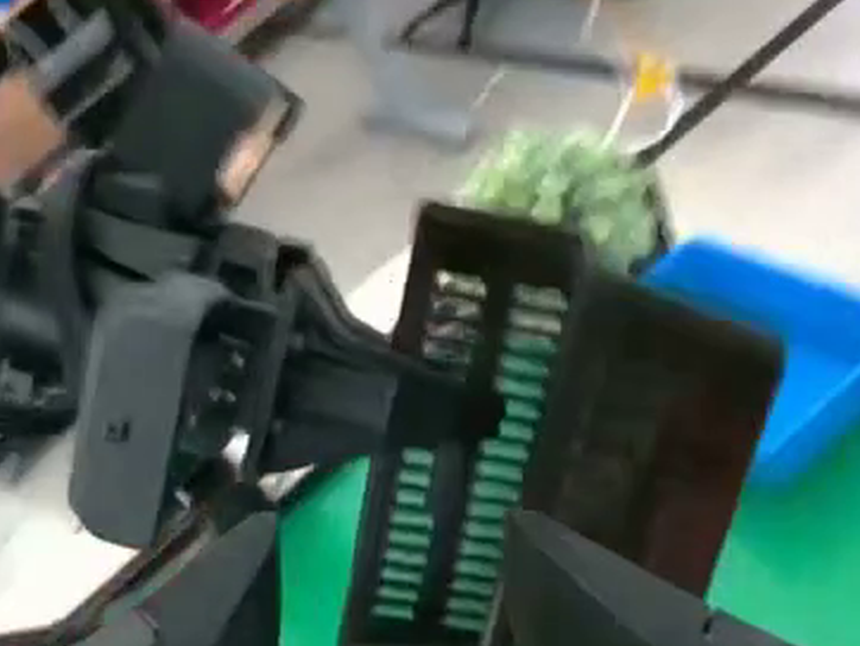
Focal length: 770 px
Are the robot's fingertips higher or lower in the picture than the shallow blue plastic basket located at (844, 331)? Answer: The robot's fingertips are lower in the picture.
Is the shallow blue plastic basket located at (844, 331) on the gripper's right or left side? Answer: From what I can see, right.
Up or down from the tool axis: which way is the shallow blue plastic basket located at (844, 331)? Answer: You'd move down.
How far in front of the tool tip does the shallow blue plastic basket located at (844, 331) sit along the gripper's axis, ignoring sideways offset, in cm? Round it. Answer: Something like 33cm.
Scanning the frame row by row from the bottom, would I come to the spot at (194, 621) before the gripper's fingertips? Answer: Yes.
